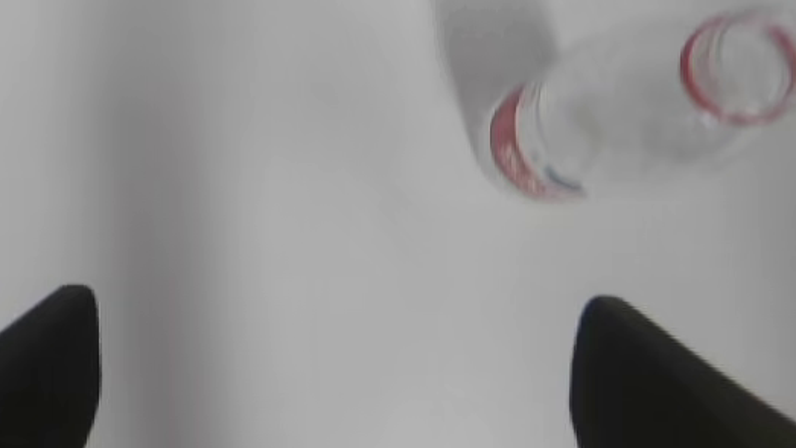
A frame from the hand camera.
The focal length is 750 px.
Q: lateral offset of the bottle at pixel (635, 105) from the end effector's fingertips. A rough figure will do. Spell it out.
one hundred millimetres to the right

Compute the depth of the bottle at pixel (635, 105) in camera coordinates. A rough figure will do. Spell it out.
two hundred fifty-four millimetres

